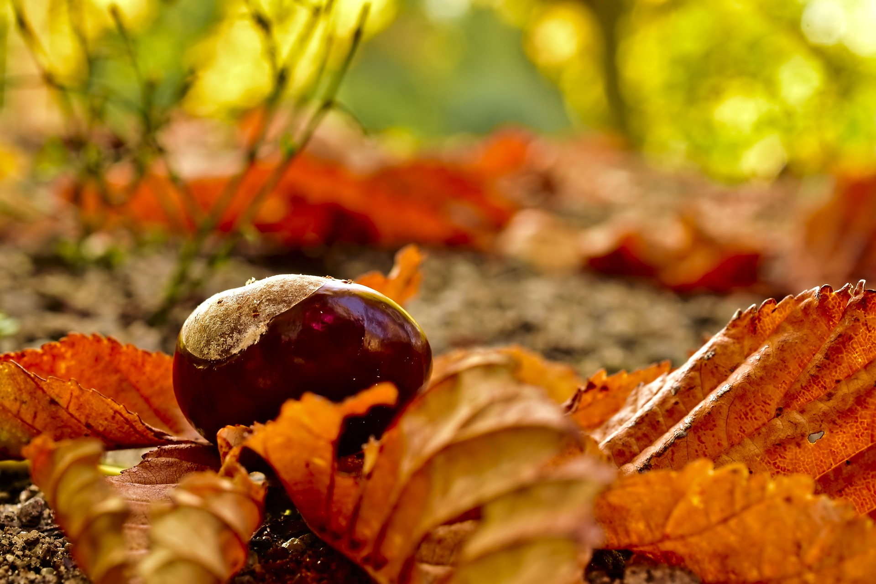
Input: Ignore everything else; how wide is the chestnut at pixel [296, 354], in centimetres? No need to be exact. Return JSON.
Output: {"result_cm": 3}
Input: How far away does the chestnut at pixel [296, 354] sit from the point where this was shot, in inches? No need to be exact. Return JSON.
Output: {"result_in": 6}
